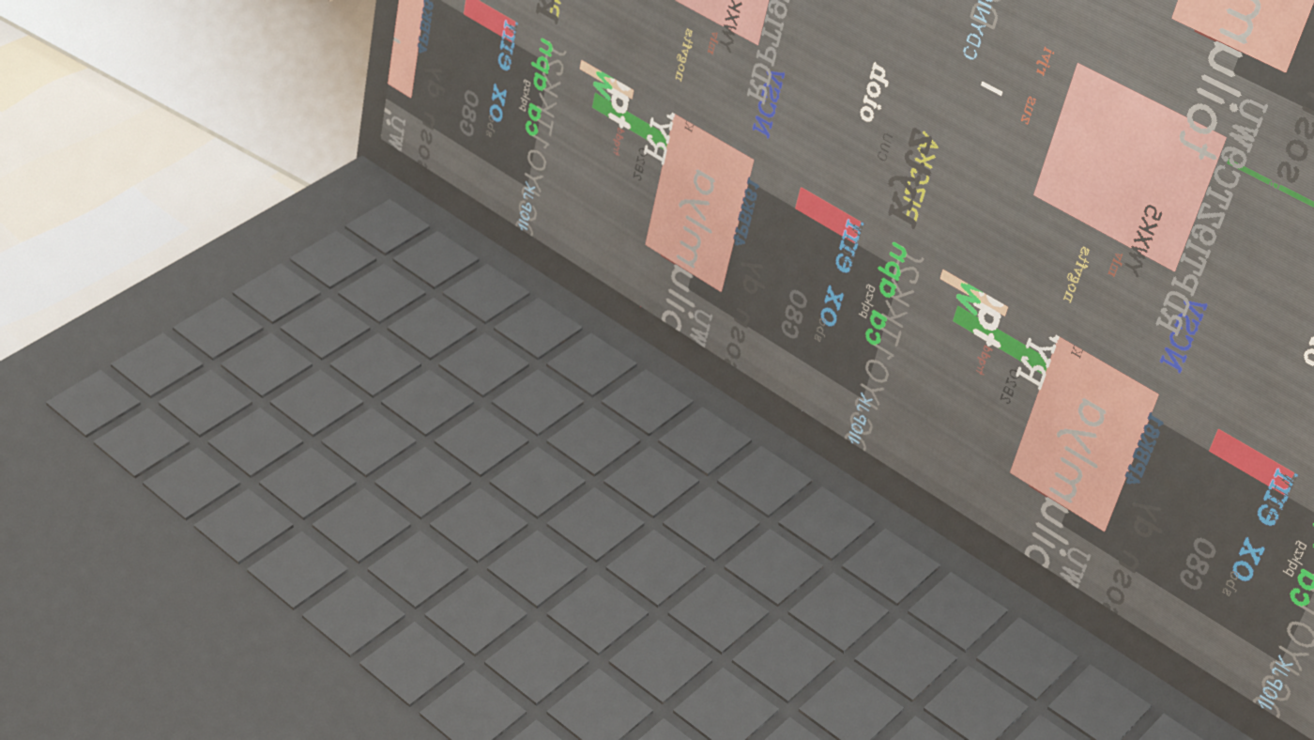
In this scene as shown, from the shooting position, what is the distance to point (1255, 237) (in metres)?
0.404

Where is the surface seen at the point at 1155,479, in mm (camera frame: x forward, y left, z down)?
(437, -105, 23)

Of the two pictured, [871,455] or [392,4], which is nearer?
[871,455]

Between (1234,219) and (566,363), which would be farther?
(566,363)

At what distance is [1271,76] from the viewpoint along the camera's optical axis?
39.1cm

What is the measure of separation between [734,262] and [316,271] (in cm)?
11.5

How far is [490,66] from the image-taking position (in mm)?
531

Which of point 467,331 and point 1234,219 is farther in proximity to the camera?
point 467,331

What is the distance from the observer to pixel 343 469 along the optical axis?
1.606 feet

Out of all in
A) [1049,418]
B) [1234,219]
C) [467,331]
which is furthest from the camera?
[467,331]

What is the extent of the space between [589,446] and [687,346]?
0.129 feet

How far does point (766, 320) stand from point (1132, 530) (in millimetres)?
102

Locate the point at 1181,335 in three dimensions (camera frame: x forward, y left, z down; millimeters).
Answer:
(422, -107, -7)

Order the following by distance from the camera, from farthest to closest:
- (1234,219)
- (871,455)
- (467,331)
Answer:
(467,331)
(871,455)
(1234,219)

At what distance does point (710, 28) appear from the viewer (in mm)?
479

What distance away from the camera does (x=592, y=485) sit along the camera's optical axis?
0.489 metres

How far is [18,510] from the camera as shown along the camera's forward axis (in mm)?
476

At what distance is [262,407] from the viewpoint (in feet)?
1.652

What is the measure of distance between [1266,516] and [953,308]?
0.267 feet

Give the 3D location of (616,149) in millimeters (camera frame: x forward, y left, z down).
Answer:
(511, 10, -54)

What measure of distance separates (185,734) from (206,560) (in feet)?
0.159

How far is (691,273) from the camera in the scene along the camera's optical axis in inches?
19.96

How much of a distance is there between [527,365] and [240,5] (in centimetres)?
20.1
